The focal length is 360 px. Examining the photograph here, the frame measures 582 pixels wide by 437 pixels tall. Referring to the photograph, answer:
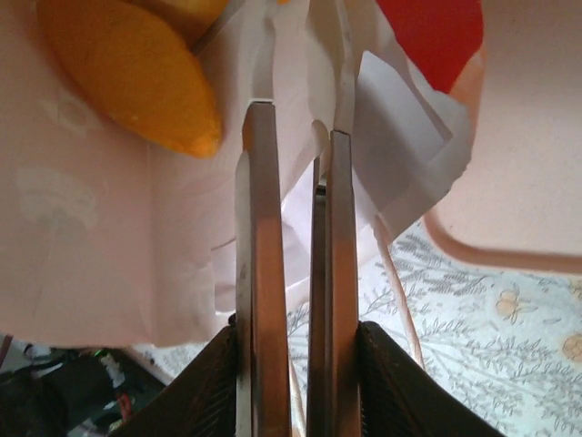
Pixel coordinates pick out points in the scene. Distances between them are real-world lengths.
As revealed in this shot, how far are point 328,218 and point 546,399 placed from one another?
0.714 feet

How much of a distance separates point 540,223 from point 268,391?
0.628 ft

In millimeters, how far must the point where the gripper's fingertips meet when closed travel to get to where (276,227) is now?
32

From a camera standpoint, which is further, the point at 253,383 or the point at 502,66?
the point at 502,66

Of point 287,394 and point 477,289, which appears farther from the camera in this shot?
point 477,289

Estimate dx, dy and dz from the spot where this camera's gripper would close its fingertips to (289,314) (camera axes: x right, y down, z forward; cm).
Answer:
(-0.4, 4.3, 19.4)

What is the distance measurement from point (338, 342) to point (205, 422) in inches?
1.37

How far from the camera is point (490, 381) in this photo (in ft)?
0.75

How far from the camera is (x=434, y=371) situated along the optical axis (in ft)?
0.80

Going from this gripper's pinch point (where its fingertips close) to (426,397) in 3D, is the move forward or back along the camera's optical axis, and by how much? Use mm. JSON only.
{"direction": "back", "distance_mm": 39}

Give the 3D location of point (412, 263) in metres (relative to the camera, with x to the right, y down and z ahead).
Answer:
(0.080, 0.028, 0.237)

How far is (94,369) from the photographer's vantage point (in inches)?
14.57

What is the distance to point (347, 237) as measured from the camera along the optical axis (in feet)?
0.31

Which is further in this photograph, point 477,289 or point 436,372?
point 436,372

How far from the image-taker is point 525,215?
0.655 ft

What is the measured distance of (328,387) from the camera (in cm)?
8.1

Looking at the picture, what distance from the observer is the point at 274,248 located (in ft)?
0.28

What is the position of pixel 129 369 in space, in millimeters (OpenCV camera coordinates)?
(-181, 163, 390)

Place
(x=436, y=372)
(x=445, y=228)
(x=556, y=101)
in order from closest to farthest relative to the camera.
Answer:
(x=556, y=101) → (x=445, y=228) → (x=436, y=372)

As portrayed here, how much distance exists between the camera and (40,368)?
0.34 metres

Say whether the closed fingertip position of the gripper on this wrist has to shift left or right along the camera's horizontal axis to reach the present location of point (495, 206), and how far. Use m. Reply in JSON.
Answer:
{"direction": "right", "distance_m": 0.117}

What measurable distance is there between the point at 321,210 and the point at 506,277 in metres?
0.17

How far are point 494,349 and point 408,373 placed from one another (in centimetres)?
19.9

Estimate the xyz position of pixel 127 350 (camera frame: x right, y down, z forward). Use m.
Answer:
(-0.184, 0.144, 0.393)

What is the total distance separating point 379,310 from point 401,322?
17 mm

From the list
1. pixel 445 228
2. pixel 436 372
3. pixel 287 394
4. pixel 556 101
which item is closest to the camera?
pixel 287 394

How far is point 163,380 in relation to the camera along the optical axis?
0.38 metres
